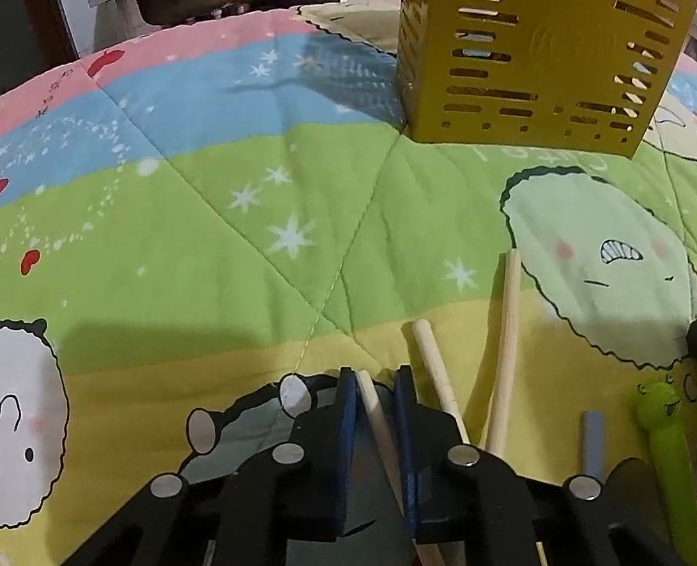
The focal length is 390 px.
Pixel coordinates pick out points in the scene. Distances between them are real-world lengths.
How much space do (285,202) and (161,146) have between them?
0.089 meters

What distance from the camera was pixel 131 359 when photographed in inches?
5.10

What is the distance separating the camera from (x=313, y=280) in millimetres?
147

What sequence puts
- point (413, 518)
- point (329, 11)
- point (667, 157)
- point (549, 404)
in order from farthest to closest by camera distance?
1. point (329, 11)
2. point (667, 157)
3. point (549, 404)
4. point (413, 518)

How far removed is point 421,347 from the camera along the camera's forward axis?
12.8 centimetres

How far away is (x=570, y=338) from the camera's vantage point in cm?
13.0

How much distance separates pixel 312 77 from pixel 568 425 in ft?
0.752

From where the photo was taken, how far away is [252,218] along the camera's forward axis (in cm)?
16.3

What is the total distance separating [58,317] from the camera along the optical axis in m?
0.138

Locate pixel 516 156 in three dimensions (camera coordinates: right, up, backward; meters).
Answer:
(0.087, 0.067, -0.187)

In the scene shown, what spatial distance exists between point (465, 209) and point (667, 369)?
11.4 centimetres

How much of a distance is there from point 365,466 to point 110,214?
0.526 ft

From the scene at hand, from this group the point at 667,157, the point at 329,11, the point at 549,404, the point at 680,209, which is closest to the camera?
the point at 549,404

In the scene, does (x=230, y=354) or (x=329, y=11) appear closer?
(x=230, y=354)

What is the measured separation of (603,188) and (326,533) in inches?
8.00

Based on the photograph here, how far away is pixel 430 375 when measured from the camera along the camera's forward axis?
12.3cm

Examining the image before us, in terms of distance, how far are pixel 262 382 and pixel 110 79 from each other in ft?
0.912

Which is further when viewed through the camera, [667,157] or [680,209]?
[667,157]

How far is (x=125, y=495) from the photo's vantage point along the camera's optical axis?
0.337ft

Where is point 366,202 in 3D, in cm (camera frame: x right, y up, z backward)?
(0.7, 3.4, -16.6)

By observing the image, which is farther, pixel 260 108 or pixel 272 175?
pixel 260 108

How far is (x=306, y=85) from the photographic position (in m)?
0.217

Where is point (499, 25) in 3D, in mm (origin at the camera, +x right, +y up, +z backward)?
(65, 115, -139)
